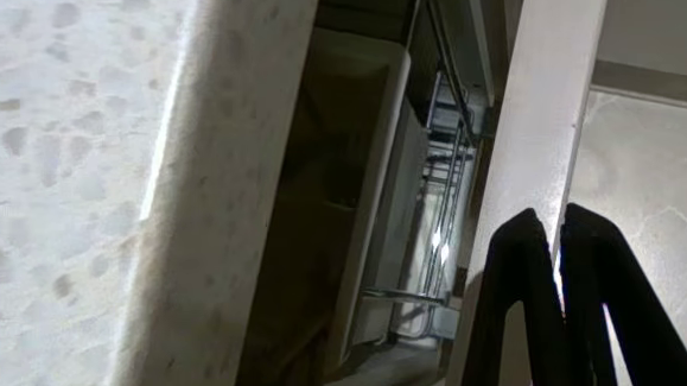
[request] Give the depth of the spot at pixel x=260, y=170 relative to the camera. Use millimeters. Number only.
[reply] 160
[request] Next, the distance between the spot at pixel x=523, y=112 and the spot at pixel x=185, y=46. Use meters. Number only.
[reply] 0.075
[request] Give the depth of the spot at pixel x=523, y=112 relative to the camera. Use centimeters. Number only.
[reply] 17.1
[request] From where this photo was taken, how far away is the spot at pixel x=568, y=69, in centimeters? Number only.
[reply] 17.1
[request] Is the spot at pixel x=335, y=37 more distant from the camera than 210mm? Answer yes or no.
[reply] Yes.
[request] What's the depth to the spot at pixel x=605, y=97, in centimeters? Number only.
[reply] 92.6
